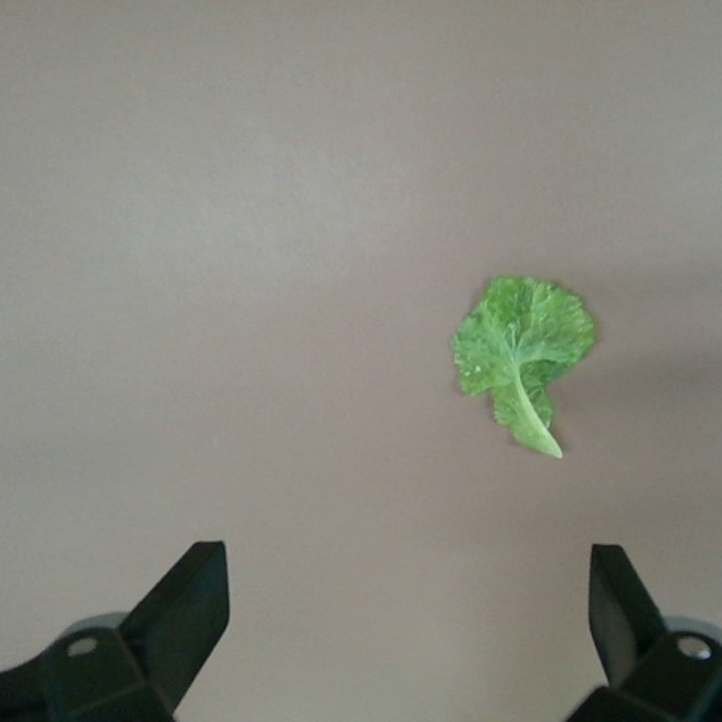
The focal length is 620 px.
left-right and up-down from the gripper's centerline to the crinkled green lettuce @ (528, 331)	8.4 cm to the right, then 4.1 cm up.
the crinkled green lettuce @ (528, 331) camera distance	56.1 cm.
